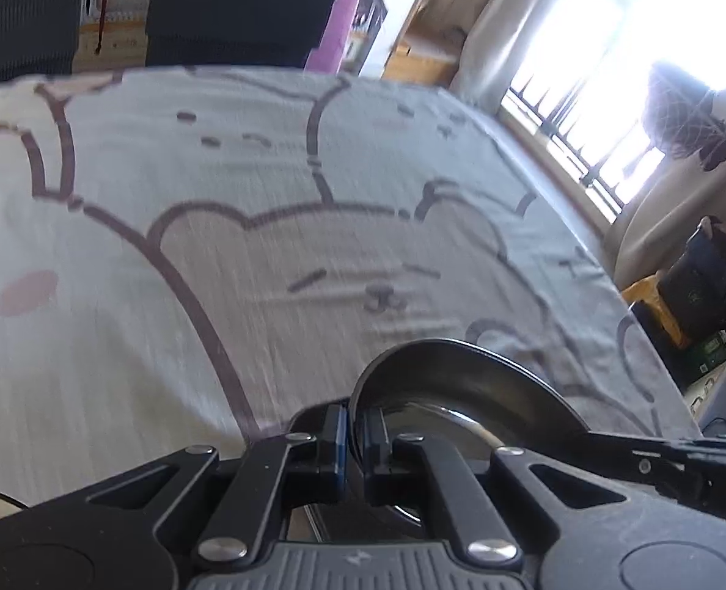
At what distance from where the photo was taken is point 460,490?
77mm

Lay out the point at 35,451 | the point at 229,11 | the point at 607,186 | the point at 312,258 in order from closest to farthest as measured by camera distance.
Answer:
1. the point at 35,451
2. the point at 312,258
3. the point at 229,11
4. the point at 607,186

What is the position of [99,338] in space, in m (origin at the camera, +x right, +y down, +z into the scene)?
(-0.157, 0.025, 0.241)

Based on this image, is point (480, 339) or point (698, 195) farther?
point (698, 195)

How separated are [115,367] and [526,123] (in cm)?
285.7

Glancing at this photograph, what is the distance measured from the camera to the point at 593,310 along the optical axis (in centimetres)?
45.1

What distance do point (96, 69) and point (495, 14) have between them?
2169mm

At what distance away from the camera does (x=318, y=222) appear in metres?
0.370

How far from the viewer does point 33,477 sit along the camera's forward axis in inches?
7.06

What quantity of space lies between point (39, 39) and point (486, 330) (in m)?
0.849

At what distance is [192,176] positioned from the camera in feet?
1.144

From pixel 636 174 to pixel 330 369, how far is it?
245.3 cm

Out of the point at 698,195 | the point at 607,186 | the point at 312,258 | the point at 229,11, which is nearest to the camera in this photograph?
the point at 312,258

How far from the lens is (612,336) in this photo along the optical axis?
0.439 metres

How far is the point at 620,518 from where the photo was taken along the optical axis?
0.061 metres

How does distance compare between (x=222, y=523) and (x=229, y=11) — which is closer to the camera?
(x=222, y=523)

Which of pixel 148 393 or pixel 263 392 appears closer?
pixel 148 393

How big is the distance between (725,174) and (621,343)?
1.729 m

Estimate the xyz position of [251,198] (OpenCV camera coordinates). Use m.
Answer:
(-0.090, -0.079, 0.357)

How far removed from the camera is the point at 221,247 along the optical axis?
12.51 inches

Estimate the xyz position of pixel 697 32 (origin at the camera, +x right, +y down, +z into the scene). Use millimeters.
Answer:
(1667, -1330, 1537)

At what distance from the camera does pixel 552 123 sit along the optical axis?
2.542 m

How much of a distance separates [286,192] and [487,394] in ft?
0.812
